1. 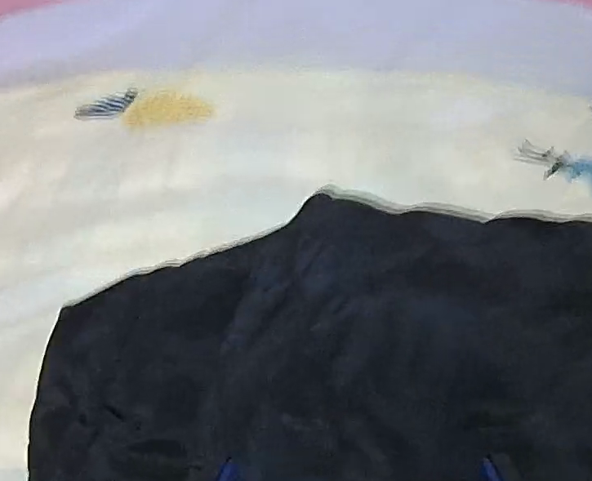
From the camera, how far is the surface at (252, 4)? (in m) About 0.641 metres from the camera.
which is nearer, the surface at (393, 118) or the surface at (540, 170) Should be the surface at (540, 170).
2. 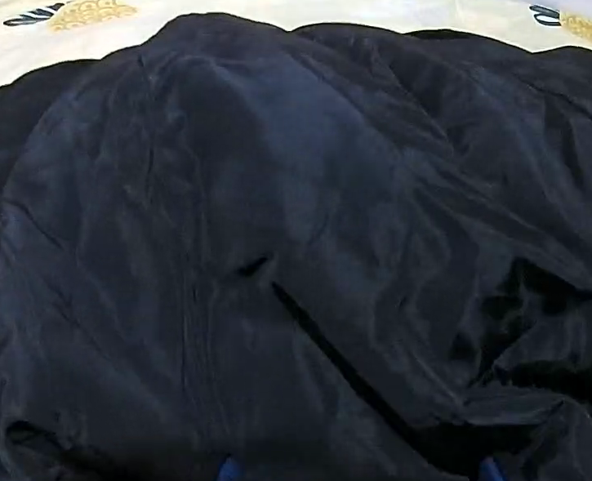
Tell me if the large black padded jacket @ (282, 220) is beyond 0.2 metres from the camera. no
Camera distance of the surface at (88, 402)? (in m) Roughly 0.106 metres.
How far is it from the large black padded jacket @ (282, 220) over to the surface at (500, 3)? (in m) Straight line: 0.721 metres.
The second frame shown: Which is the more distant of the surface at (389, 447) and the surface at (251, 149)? That would be the surface at (251, 149).
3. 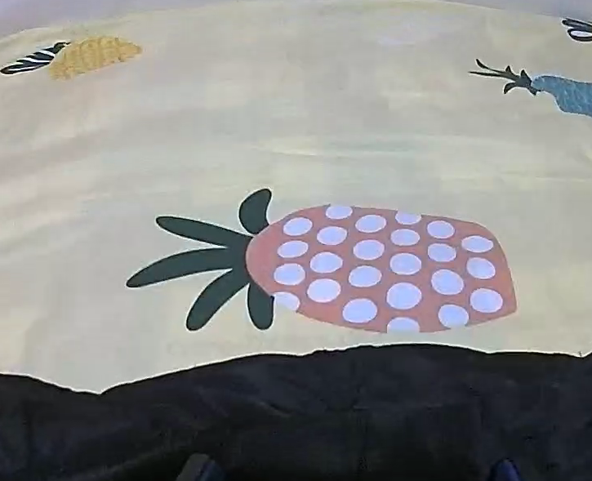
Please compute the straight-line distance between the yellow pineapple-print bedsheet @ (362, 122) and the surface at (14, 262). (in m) Straight line: 0.266 metres.
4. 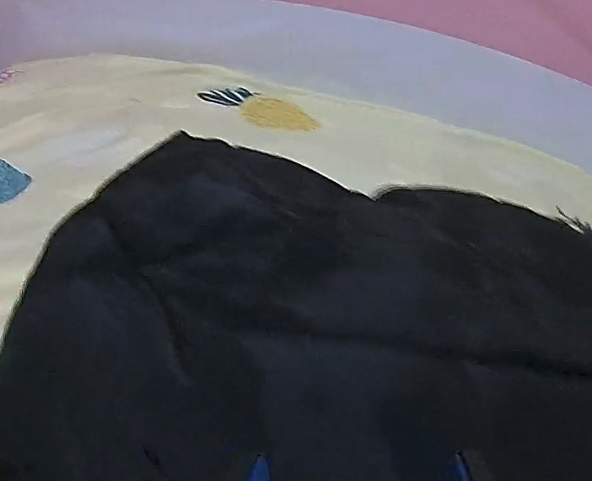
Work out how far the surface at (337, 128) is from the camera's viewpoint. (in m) That's 0.695 metres.
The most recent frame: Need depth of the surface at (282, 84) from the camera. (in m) Around 0.775 metres.
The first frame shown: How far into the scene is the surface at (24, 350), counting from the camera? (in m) The camera is 0.266 metres from the surface at (24, 350).
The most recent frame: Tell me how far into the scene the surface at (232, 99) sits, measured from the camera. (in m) That's 0.697 metres.
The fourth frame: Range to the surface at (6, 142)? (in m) 0.478 metres.
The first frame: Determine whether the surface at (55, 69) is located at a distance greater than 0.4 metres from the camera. yes
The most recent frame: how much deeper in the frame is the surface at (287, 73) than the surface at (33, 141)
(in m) 0.277 metres more distance.
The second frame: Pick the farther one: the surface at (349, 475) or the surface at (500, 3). The surface at (500, 3) lies farther out.
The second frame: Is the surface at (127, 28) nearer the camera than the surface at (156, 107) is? no
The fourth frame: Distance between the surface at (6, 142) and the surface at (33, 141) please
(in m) Best guess: 0.032 metres.
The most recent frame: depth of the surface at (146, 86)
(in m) About 0.669 metres from the camera.
